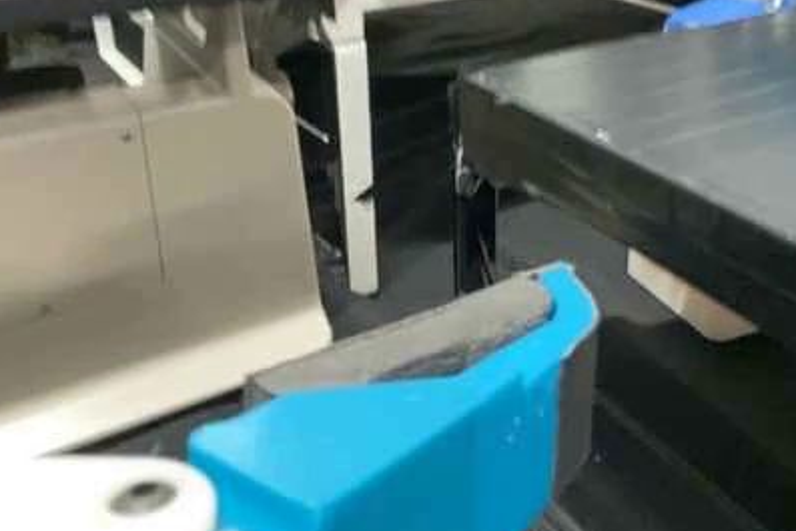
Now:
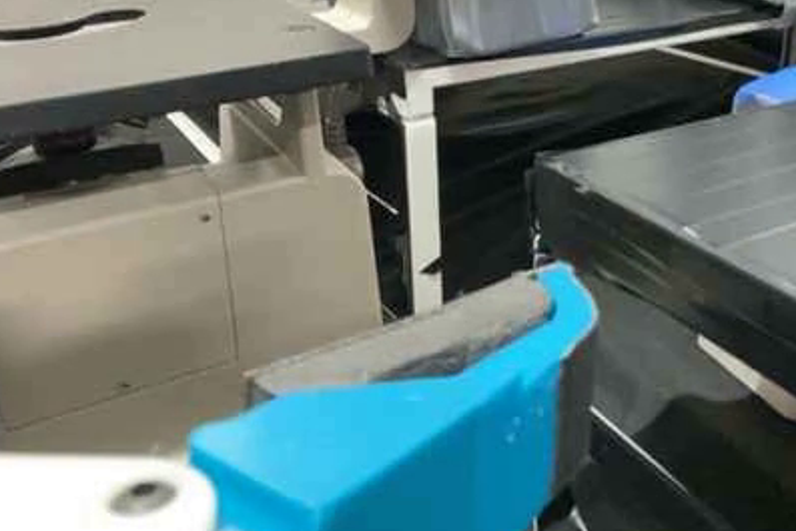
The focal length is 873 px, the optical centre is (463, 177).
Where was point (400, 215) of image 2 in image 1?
[331, 142]
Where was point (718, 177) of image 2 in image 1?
[636, 89]
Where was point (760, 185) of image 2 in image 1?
[676, 96]
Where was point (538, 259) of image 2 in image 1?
[460, 176]
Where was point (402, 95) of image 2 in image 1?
[331, 17]
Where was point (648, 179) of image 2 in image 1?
[568, 90]
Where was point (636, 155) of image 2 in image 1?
[561, 68]
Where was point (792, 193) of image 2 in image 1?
[706, 103]
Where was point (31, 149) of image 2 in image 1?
out of view
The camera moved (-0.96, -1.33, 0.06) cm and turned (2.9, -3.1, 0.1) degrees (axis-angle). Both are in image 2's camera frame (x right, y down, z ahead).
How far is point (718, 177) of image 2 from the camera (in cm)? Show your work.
Same point in image 1: (636, 89)
Lens distortion: small
With the camera's turn undone = (636, 89) rotated by (-2.9, 3.1, -0.1) degrees = (685, 132)
Disparity in y = 132 − 177 = -45 px
Pixels from centre = 132 − 177 = -45 px
Depth = (focal length × move down − pixels from centre × move ahead) ÷ disparity = (873 × (-1.33) − (-45) × 0.06) ÷ (-45) = (-1161.09 − (-2.7)) ÷ (-45) = -1158.39 ÷ (-45) = 25.7 cm
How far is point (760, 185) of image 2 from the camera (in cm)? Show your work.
Same point in image 1: (676, 96)
Lens distortion: small
With the camera's turn undone = (676, 96) rotated by (-2.9, 3.1, -0.1) degrees = (726, 139)
Disparity in y = 139 − 185 = -46 px
Pixels from centre = 139 − 177 = -38 px
Depth = (focal length × move down − pixels from centre × move ahead) ÷ disparity = (873 × (-1.33) − (-38) × 0.06) ÷ (-46) = (-1161.09 − (-2.28)) ÷ (-46) = -1158.81 ÷ (-46) = 25.2 cm
